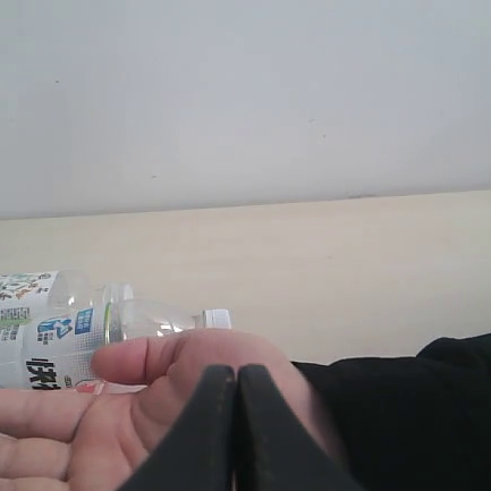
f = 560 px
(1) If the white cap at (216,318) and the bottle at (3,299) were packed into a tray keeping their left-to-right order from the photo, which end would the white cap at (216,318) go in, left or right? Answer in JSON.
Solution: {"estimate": "right"}
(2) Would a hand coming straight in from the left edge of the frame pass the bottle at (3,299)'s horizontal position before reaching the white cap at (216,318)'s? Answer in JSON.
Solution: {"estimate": "yes"}
